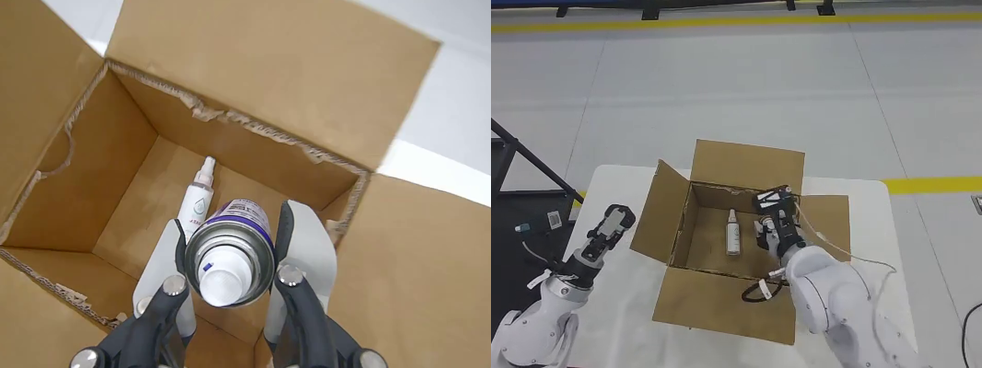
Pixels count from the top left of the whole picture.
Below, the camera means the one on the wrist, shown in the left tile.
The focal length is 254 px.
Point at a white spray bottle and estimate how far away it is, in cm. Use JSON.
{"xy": [198, 196], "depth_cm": 35.7}
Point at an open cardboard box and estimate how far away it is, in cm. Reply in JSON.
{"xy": [35, 180], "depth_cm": 26.1}
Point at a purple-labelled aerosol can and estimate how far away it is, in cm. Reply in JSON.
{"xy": [232, 257], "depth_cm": 9.8}
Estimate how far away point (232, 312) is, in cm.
35.5
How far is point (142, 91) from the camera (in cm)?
29.5
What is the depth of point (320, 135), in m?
0.230
